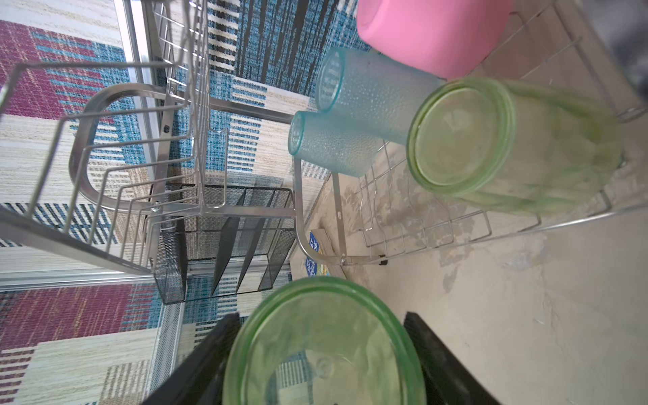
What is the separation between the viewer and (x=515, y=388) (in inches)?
8.30

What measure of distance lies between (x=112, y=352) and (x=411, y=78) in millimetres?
893

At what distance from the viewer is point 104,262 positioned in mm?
138

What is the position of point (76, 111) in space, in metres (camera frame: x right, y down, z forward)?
(-0.404, -0.137, 0.377)

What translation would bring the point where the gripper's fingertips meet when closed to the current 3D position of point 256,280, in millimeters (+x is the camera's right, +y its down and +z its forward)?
(-241, 235, 768)

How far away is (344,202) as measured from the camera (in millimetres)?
515

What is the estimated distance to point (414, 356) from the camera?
0.227 ft

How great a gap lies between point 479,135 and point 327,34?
0.370 m

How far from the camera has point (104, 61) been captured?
13.41 inches

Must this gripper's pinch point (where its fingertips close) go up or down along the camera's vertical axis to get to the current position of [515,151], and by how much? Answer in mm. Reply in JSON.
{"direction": "up", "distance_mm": 72}

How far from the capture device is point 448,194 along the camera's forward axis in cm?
13.1

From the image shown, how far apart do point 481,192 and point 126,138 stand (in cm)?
55.9

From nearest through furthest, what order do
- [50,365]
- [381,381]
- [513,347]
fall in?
[381,381] → [513,347] → [50,365]

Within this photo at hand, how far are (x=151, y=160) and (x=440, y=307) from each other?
536mm

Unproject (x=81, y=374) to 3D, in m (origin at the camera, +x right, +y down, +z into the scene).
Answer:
(-0.589, 0.402, 0.561)

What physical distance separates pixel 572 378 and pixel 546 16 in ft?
0.940

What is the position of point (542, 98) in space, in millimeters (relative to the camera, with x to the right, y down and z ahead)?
(109, -47, 112)

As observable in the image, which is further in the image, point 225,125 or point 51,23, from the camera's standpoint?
point 225,125

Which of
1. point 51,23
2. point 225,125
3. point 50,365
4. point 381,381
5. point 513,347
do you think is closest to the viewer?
point 381,381

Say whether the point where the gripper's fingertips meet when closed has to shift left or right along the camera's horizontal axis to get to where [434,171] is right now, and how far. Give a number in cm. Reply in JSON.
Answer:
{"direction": "right", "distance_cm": 7.0}

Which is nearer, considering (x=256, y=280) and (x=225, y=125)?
(x=225, y=125)

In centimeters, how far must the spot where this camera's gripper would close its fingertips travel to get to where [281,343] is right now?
2.0

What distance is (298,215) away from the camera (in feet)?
1.120

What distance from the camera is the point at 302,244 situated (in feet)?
1.086

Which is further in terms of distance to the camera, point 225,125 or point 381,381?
point 225,125

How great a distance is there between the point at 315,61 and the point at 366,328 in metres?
0.437

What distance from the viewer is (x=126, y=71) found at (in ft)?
1.171
